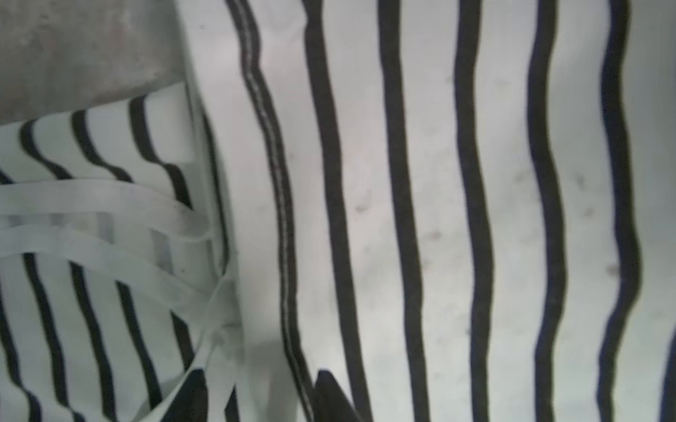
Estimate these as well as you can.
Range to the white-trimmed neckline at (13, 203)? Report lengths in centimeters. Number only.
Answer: 11
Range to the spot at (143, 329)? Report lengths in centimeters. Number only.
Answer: 13
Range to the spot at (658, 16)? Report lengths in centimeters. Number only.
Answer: 11
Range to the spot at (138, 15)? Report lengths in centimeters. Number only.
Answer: 11
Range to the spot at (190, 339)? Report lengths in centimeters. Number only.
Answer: 13
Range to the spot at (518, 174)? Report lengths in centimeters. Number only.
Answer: 12
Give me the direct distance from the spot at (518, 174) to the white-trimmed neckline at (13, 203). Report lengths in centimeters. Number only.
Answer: 16
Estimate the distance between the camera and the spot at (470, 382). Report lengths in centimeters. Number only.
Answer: 14
